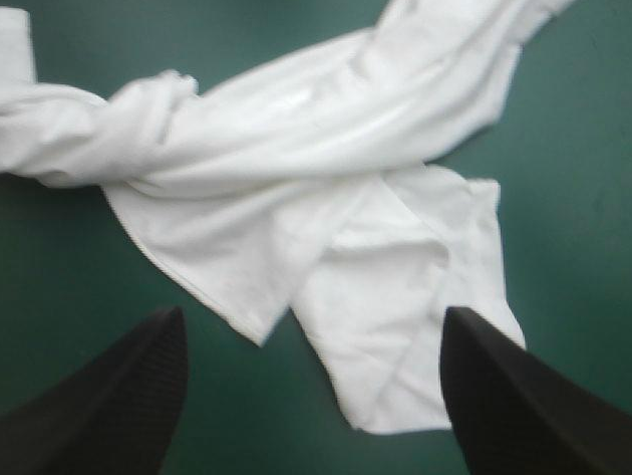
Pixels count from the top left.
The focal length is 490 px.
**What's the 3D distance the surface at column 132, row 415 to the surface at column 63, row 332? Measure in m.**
That's roughly 0.277 m.

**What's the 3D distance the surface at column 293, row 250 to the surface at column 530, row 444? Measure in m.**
That's roughly 0.280 m.

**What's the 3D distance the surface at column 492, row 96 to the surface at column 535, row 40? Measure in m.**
That's roughly 0.072 m.

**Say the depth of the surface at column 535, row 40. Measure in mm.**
Estimated at 405 mm.

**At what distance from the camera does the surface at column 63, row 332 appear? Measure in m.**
0.332 m from the camera.

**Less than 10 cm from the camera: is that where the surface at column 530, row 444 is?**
yes

